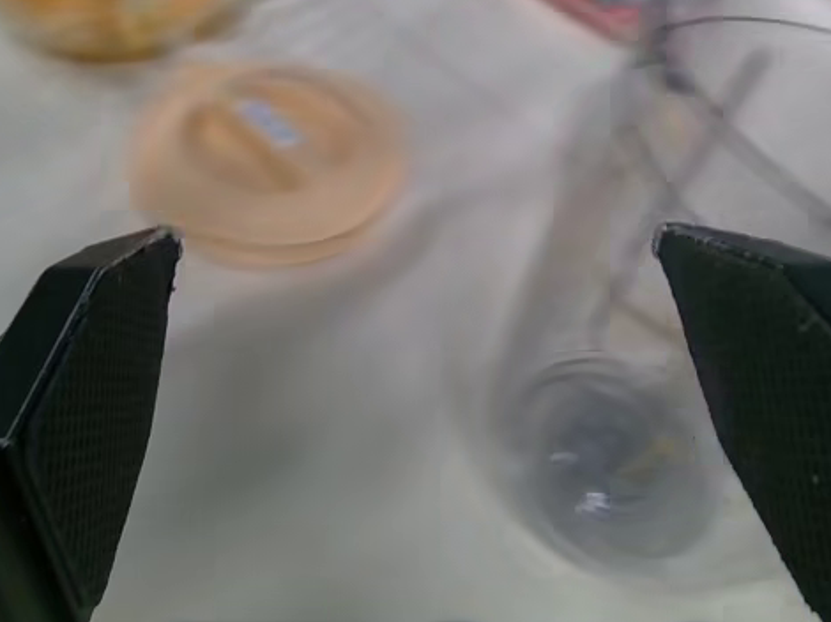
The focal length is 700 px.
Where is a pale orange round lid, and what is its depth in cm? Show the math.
Pixel: (266, 156)
Edge pixels: (134, 155), (404, 171)
Span in the image = sqrt((404 - 134)**2 + (171 - 155)**2) = 270 px
True span ~ 12.7 cm
Distance from the camera = focal length * true span / span in the image = 700 * 12.7 / 270 = 32.9 cm
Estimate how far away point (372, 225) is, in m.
0.334
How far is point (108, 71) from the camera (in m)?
0.384
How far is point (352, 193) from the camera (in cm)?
32.3
